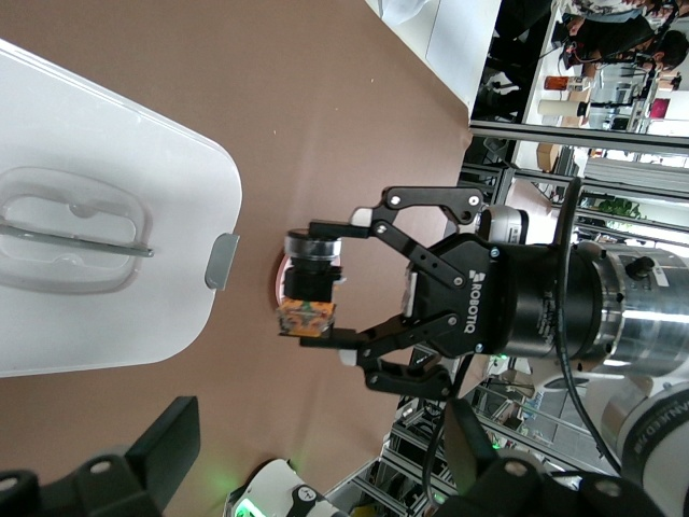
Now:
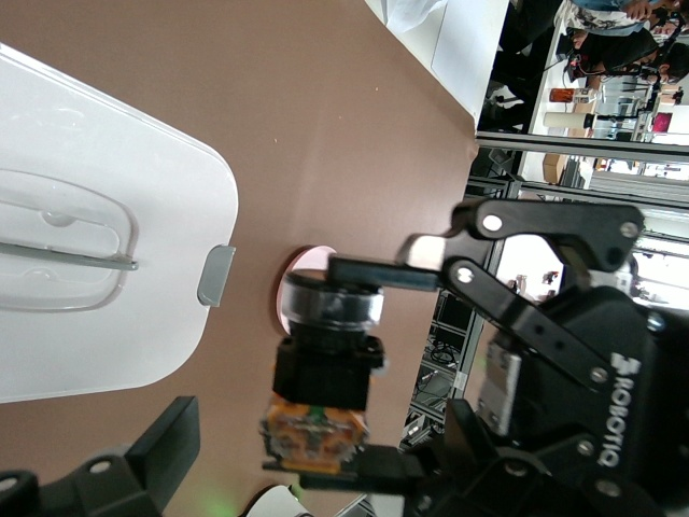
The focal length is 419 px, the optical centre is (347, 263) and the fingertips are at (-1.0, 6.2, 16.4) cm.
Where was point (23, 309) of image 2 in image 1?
[53, 292]
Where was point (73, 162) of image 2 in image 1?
[95, 159]
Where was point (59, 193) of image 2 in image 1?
[83, 187]
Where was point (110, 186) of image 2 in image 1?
[127, 181]
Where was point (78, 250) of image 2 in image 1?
[100, 239]
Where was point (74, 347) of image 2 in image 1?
[97, 325]
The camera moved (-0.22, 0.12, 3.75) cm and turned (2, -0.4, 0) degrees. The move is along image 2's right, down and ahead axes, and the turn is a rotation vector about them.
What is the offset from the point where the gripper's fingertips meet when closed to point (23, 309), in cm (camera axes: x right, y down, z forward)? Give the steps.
In image 1: (53, 292)
Lens distortion: small
Without the rotation = (53, 292) rotated by (-2, 0.4, 0) degrees = (56, 307)
Shift in x = 56 - 23 = 33 px
Pixels from centre = 56 - 347 = -291 px
Depth = (focal length × move right - pixels from centre × move ahead) / shift = (419 × (-0.22) - (-291) × 3.75) / 33 = (-92.18 - (-1091.25)) / 33 = 999.07 / 33 = 30.3 cm
Right of the camera ≈ -23.8 cm
Down from the camera ≈ 3.4 cm
From the fingertips = (right, down, depth) - fingertips = (-23.8, 3.4, 30.3) - (-1.0, 6.2, 16.4) = (-22.8, -2.8, 13.9) cm
Would the fingertips close on that exact spot? no
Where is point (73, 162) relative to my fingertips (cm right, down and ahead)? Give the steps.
In image 1: (95, 159)
Lens distortion: small
Without the rotation = (95, 159) rotated by (-2, 0.4, 0) degrees = (101, 175)
Shift in x = 101 - 73 = 28 px
Pixels from centre = 101 - 347 = -246 px
Depth = (focal length × move right - pixels from centre × move ahead) / shift = (419 × (-0.22) - (-246) × 3.75) / 28 = (-92.18 - (-922.5)) / 28 = 830.32 / 28 = 29.7 cm
Right of the camera ≈ -19.7 cm
Down from the camera ≈ -7.2 cm
From the fingertips = (right, down, depth) - fingertips = (-19.7, -7.2, 29.7) - (-1.0, 6.2, 16.4) = (-18.7, -13.4, 13.3) cm
Would the fingertips close on that exact spot? no
